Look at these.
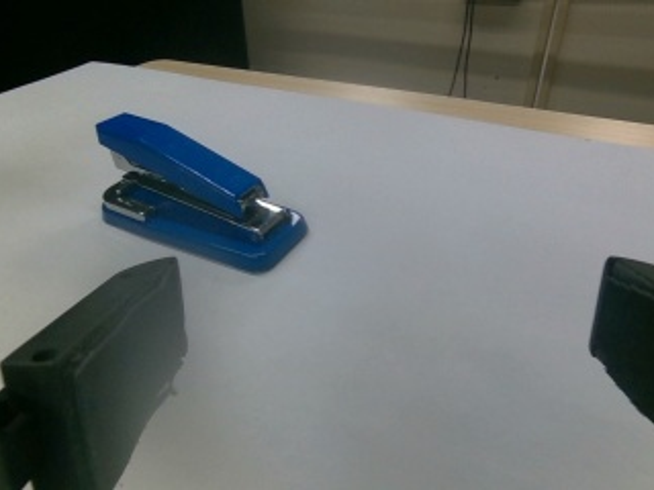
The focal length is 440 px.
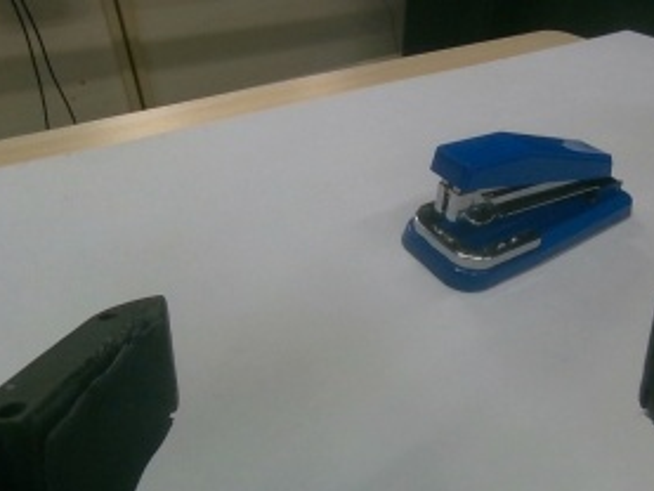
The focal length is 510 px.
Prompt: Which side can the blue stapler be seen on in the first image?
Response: left

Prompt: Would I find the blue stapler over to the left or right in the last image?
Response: right

